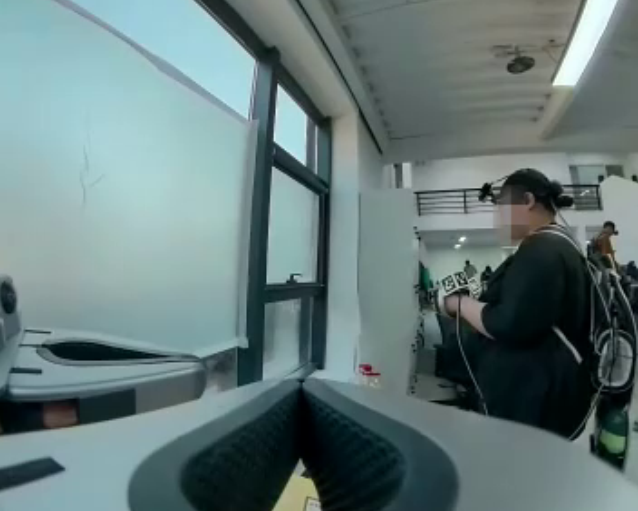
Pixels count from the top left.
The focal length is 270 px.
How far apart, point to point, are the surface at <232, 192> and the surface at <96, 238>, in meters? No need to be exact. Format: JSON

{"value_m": 0.7}

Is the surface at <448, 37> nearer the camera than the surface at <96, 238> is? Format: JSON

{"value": false}

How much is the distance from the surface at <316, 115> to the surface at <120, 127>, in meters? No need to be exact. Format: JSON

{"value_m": 1.8}

